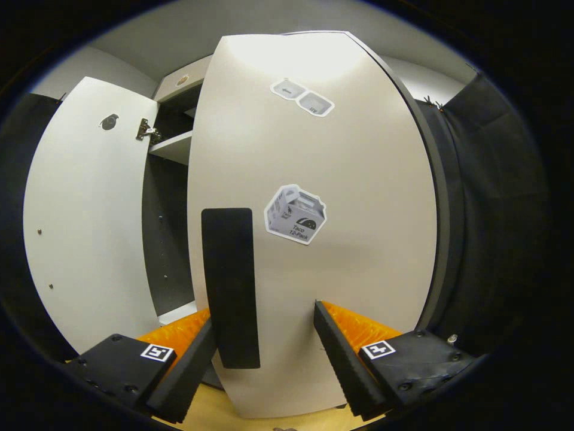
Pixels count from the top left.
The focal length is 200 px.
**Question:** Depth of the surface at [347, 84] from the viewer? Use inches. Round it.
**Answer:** around 7 in

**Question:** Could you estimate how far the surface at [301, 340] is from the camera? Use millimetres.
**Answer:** around 152 mm

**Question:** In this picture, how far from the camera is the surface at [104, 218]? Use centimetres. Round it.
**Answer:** around 21 cm

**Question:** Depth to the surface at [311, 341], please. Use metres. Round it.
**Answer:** around 0.15 m

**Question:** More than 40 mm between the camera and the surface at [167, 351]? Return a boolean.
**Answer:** true

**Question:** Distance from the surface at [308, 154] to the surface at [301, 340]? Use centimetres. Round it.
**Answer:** around 20 cm

